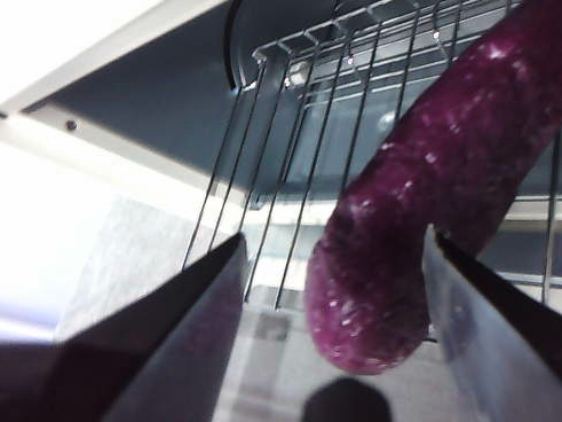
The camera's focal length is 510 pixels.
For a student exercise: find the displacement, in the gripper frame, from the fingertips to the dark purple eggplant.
Right 31 millimeters, then up 17 millimeters, then forward 9 millimeters

